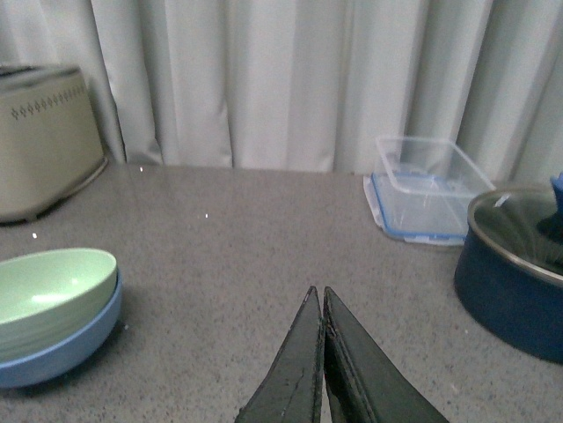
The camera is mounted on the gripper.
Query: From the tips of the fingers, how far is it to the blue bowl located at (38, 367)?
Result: Close to 25.2 cm.
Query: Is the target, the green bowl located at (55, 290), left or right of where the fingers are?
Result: The answer is left.
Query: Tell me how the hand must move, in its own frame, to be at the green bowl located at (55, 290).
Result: It's 23.1 cm to the left, 16.5 cm down and 18.3 cm forward.
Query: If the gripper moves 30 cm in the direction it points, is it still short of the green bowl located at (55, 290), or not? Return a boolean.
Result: false
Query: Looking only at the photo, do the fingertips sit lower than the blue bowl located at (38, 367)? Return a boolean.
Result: False.
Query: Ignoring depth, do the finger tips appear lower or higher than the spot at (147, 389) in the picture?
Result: In the picture, the finger tips appear higher than the spot at (147, 389).
